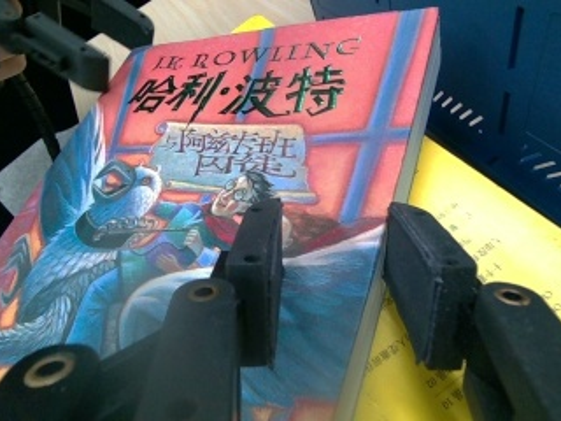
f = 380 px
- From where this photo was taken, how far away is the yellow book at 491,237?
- about 11.0 centimetres
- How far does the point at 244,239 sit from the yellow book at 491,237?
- about 7.8 centimetres
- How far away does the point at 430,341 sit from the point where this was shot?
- about 7.2 centimetres
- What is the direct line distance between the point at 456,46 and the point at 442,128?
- about 5.5 centimetres
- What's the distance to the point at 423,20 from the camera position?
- about 13.4 centimetres
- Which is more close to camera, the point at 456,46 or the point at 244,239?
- the point at 244,239
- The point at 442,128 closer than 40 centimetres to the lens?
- yes
